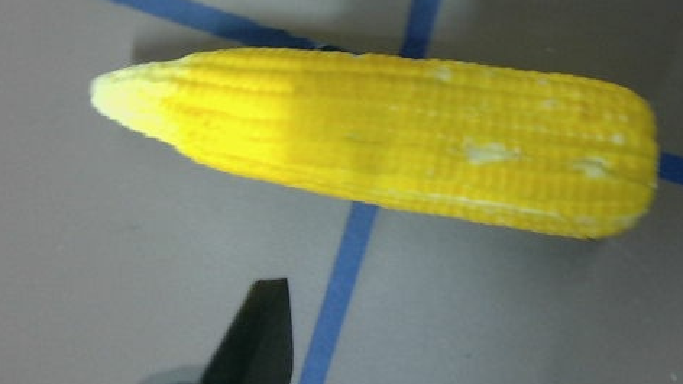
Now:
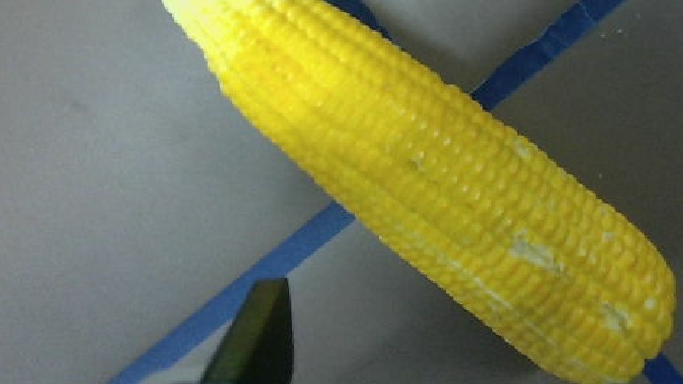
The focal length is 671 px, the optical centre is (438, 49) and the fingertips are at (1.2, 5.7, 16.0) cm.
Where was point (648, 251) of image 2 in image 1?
[601, 93]
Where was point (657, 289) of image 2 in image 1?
[622, 121]
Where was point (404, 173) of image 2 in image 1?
[347, 148]
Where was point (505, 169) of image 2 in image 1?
[430, 98]
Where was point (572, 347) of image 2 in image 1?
[572, 209]
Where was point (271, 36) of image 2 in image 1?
[192, 102]
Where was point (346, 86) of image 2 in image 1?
[265, 107]
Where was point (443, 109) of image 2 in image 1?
[354, 80]
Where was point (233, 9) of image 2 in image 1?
[158, 97]
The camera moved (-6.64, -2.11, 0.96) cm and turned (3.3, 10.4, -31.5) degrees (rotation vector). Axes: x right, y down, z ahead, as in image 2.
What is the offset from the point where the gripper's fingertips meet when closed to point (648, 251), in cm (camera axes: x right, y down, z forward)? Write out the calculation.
In image 1: (601, 93)
Lens distortion: small
With the camera's turn undone = (601, 93) rotated by (-3.3, -10.4, 31.5) degrees = (427, 174)
Shift in x = 427 - 648 = -221 px
Pixels from centre = 427 - 438 = -11 px
Depth = (focal length * move right - pixels from centre * move ahead) / shift = (671 * (-6.64) - (-11) * 0.96) / (-221) = (-4455.44 - (-10.56)) / (-221) = -4444.88 / (-221) = 20.1 cm
Right of the camera = (x - centre x) * depth / focal length = (648 - 438) * 20.1 / 671 = 6.3 cm
Down from the camera = (y - centre y) * depth / focal length = (251 - 49) * 20.1 / 671 = 6.1 cm
Offset = (right, down, depth) - fingertips = (6.3, 6.1, 20.1) - (1.2, 5.7, 16.0) = (5.1, 0.4, 4.1) cm
Between the fingers? no
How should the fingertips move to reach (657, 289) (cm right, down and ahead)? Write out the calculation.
In image 1: (622, 121)
Lens distortion: small
With the camera's turn undone = (622, 121) rotated by (-3.3, -10.4, 31.5) degrees = (430, 208)
Shift in x = 430 - 657 = -227 px
Pixels from centre = 430 - 438 = -8 px
Depth = (focal length * move right - pixels from centre * move ahead) / shift = (671 * (-6.64) - (-8) * 0.96) / (-227) = (-4455.44 - (-7.68)) / (-227) = -4447.76 / (-227) = 19.6 cm
Right of the camera = (x - centre x) * depth / focal length = (657 - 438) * 19.6 / 671 = 6.4 cm
Down from the camera = (y - centre y) * depth / focal length = (289 - 49) * 19.6 / 671 = 7.0 cm
Offset = (right, down, depth) - fingertips = (6.4, 7.0, 19.6) - (1.2, 5.7, 16.0) = (5.2, 1.3, 3.6) cm
Between the fingers? no
